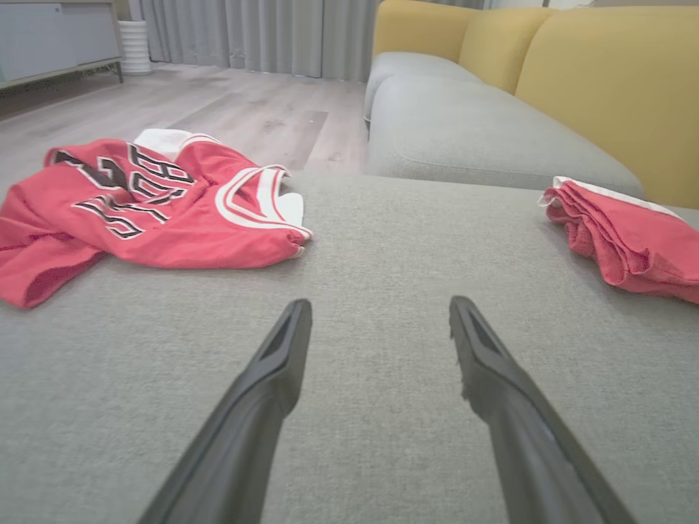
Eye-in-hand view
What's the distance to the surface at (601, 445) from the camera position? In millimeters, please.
182
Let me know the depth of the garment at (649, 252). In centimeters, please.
24.6
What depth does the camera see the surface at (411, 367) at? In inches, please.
8.5
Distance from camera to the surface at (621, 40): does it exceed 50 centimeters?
yes
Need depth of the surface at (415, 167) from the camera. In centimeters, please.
68.9
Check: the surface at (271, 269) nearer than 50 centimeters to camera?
yes
